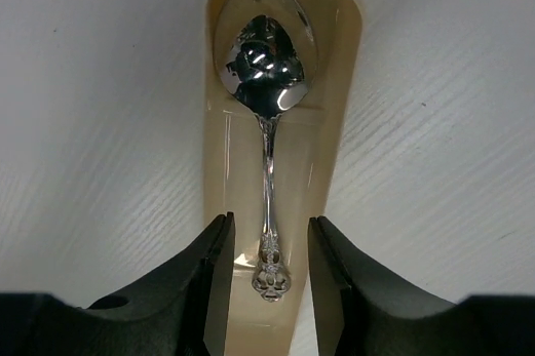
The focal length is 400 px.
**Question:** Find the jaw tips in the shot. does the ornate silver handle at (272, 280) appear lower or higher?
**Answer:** lower

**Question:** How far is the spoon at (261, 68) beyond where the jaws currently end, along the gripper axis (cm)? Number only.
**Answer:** 3.2

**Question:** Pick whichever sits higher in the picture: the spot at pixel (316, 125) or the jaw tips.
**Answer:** the spot at pixel (316, 125)

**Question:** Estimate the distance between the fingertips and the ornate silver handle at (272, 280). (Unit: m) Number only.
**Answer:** 0.073

